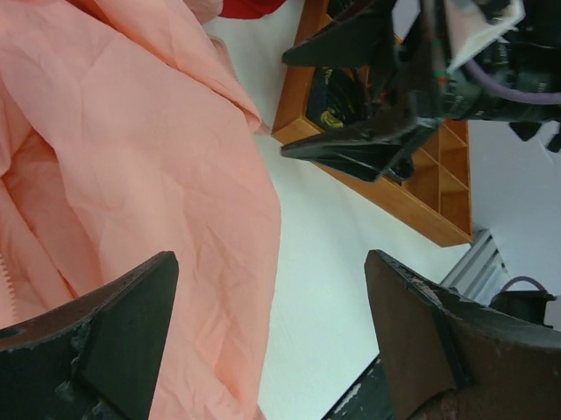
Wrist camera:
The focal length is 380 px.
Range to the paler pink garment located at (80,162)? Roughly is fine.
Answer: 223 mm.
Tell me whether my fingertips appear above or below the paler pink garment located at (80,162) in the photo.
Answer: Below.
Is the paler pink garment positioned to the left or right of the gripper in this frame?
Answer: Left.
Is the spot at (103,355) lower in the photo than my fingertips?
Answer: Yes.
